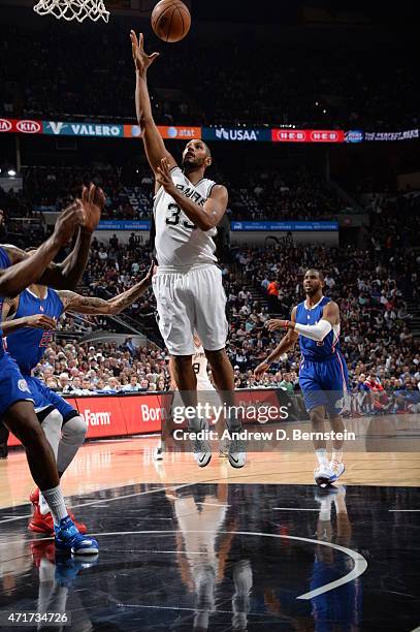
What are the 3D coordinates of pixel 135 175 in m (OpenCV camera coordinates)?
(-2.97, -5.63, 33.03)

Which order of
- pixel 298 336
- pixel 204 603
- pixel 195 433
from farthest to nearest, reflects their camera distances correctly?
pixel 298 336
pixel 195 433
pixel 204 603

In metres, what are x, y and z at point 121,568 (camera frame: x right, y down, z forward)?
(-0.53, 1.51, 4.95)

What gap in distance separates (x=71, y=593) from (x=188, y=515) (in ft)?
8.64

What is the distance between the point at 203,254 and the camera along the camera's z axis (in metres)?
6.18

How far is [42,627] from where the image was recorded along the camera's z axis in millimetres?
3684

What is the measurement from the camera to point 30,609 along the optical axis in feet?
13.1

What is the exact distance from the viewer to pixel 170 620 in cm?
377

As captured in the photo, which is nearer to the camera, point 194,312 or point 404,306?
point 194,312

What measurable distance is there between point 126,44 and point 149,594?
106ft

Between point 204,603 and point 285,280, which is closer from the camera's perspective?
point 204,603

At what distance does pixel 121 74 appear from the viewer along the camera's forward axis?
33219 mm

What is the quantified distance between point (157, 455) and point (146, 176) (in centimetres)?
2219

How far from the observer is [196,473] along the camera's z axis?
34.9 ft

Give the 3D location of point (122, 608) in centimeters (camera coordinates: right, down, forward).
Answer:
(-43, 143, 403)

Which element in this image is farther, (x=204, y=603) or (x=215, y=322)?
(x=215, y=322)

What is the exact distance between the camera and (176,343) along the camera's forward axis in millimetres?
6164

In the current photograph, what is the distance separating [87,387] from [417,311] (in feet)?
53.9

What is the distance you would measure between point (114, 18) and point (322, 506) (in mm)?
29959

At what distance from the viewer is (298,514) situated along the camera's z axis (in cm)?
684

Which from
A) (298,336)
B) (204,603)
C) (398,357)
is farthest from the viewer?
(398,357)

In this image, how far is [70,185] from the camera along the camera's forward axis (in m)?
29.7

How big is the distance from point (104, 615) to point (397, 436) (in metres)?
12.5
